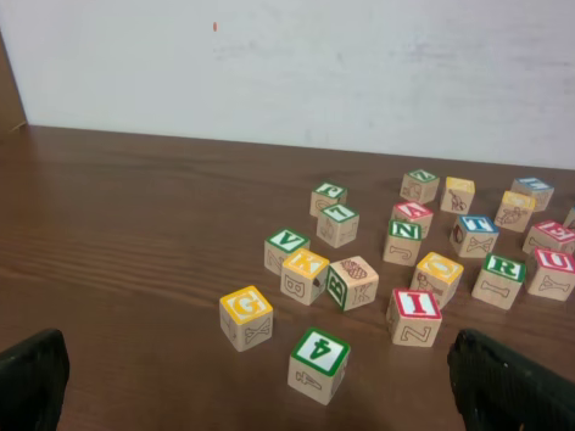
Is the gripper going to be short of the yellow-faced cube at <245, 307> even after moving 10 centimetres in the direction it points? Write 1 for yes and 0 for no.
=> 1
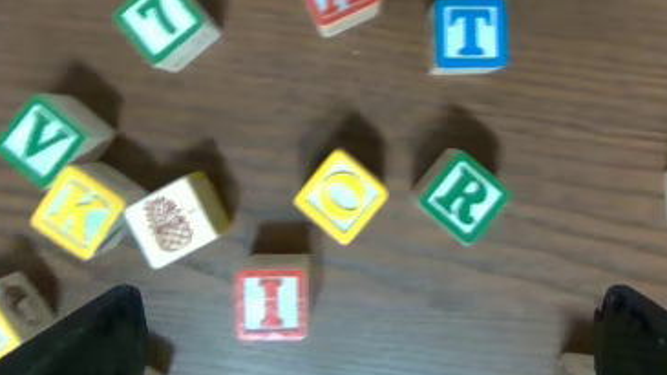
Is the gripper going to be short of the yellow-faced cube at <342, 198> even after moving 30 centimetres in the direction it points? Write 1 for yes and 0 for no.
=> 0
